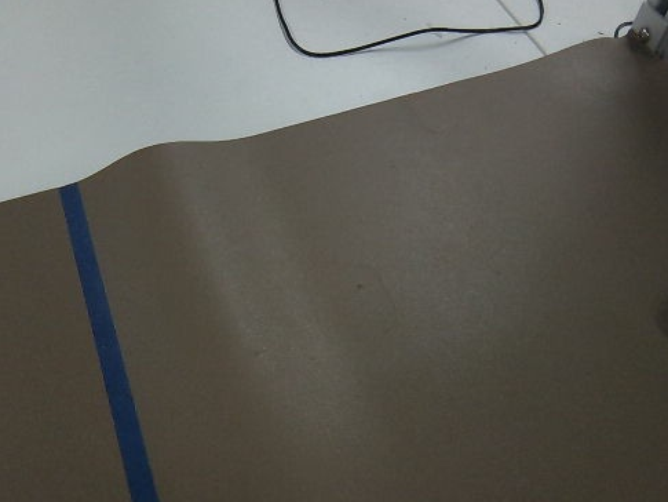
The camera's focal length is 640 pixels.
Depth-wise, how much farther is the surface at (485, 48) than the surface at (91, 228) in millimetres? Just the number.
262

What distance is there between the surface at (540, 451) and the surface at (456, 469) in millimetres? Just the number.
38

how far away is the surface at (91, 228) from the surface at (401, 388)
Measure in millimetres. Just the number.
178

